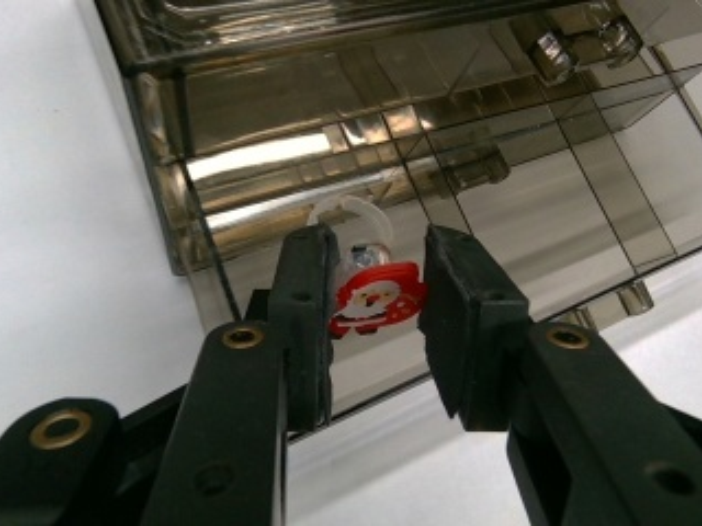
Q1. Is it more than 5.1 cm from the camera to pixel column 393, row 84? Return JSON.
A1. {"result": true}

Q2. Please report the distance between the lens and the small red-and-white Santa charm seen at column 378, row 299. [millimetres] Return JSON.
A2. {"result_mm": 104}

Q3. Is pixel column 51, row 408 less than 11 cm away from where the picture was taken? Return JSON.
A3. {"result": true}

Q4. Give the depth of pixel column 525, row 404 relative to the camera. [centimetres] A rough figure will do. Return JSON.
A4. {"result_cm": 8}

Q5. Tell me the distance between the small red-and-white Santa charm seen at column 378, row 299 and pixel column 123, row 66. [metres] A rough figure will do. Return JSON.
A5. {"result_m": 0.06}

